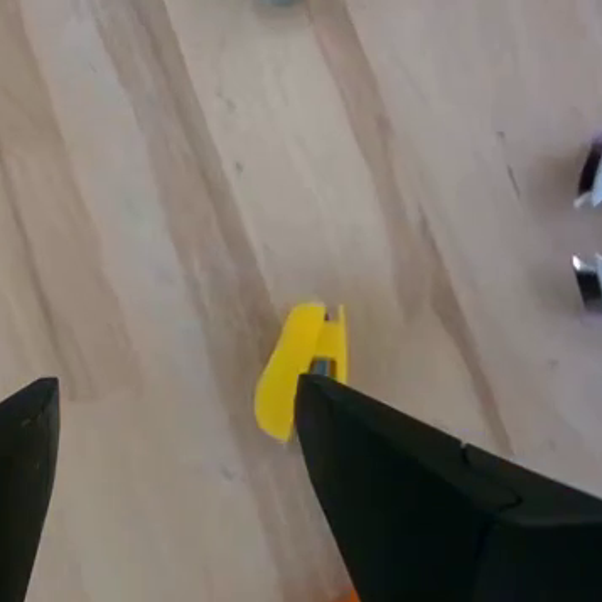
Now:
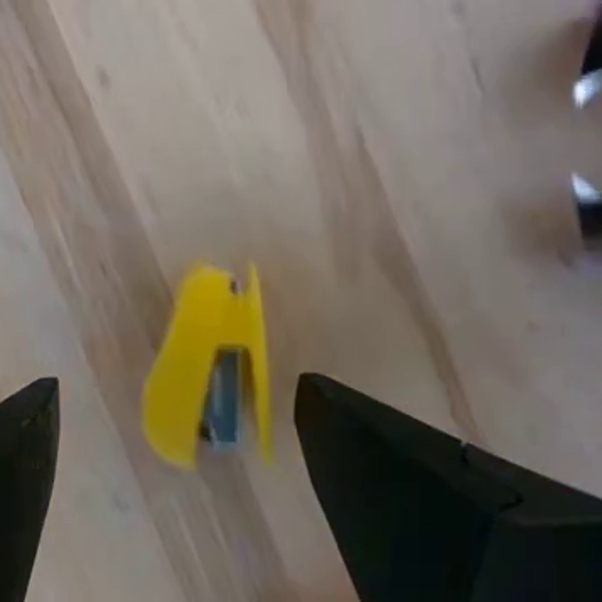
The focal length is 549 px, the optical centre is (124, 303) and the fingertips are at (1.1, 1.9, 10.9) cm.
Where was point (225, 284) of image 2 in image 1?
[320, 313]
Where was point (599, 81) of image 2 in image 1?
[590, 192]
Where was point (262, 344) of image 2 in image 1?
[344, 358]
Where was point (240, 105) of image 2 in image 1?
[336, 190]
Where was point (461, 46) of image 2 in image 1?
[501, 159]
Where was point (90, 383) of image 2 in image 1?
[210, 382]
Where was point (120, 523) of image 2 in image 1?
[226, 489]
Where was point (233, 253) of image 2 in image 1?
[327, 295]
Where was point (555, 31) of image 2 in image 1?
[566, 154]
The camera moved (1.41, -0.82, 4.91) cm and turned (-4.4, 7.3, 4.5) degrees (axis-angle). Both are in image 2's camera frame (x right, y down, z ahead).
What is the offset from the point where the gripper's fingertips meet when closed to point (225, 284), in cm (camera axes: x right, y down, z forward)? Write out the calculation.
Same point in image 1: (320, 313)
Lens distortion: small
With the camera's turn undone = (320, 313) rotated by (4.4, -7.3, -4.5) degrees = (243, 259)
Parallax in y = 259 - 284 = -25 px
Pixels from centre = 259 - 303 = -44 px
Depth = (focal length * move down - pixels from centre * move ahead) / parallax = (549 * (-0.82) - (-44) * 4.91) / (-25) = (-450.18 - (-216.04)) / (-25) = -234.14 / (-25) = 9.4 cm
Right of the camera = (x - centre x) * depth / focal length = (225 - 124) * 9.4 / 549 = 1.7 cm
Down from the camera = (y - centre y) * depth / focal length = (284 - 303) * 9.4 / 549 = -0.3 cm
From the fingertips = (right, down, depth) - fingertips = (1.7, -0.3, 9.4) - (1.1, 1.9, 10.9) = (0.6, -2.2, -1.5) cm
Between the fingers? no
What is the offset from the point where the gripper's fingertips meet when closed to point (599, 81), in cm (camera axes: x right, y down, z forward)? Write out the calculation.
Same point in image 1: (590, 192)
Lens distortion: small
With the camera's turn undone = (590, 192) rotated by (4.4, -7.3, -4.5) degrees = (478, 128)
Parallax in x = 478 - 599 = -121 px
Pixels from centre = 478 - 124 = 354 px
Depth = (focal length * move right - pixels from centre * move ahead) / parallax = (549 * 1.41 - 354 * 4.91) / (-121) = (774.09 - 1738.14) / (-121) = -964.05 / (-121) = 8.0 cm
Right of the camera = (x - centre x) * depth / focal length = (599 - 124) * 8.0 / 549 = 6.9 cm
Down from the camera = (y - centre y) * depth / focal length = (81 - 303) * 8.0 / 549 = -3.2 cm
From the fingertips = (right, down, depth) - fingertips = (6.9, -3.2, 8.0) - (1.1, 1.9, 10.9) = (5.8, -5.1, -2.9) cm
Between the fingers? no
